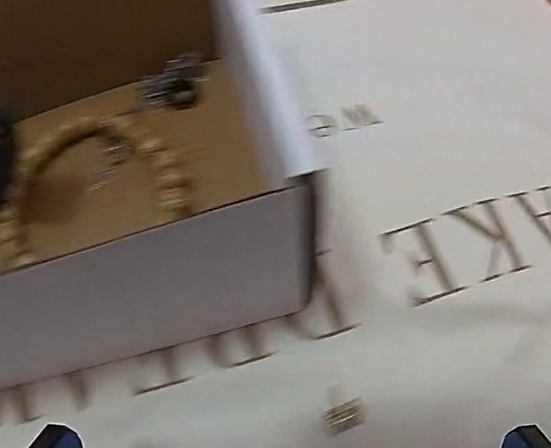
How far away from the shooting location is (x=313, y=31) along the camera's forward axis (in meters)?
0.22

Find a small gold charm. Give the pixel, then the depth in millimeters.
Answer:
(342, 416), 139 millimeters

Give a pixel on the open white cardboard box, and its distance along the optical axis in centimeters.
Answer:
[21, 290], 9.6 centimeters

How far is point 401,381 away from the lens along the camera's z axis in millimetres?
143

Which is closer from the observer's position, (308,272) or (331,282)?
(308,272)

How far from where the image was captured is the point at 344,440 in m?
0.14

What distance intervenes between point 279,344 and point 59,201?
9.8 cm

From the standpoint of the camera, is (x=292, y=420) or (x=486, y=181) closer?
(x=292, y=420)

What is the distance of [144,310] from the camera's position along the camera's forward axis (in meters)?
0.12

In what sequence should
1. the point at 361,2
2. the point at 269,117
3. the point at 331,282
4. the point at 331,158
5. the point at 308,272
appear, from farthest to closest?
the point at 361,2
the point at 331,158
the point at 331,282
the point at 308,272
the point at 269,117

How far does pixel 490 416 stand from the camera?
136mm

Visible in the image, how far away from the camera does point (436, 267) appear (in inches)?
6.30

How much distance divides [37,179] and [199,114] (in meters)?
0.07

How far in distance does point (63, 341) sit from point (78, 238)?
5.4 cm

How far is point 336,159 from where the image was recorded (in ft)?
0.60

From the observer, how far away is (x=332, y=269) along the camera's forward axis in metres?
0.16

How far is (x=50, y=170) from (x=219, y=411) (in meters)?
0.11

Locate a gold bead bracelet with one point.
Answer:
(154, 165)

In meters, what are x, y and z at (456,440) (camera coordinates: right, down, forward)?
(0.054, 0.063, 0.134)

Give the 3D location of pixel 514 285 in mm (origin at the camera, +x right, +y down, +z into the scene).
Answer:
(79, 19, 155)
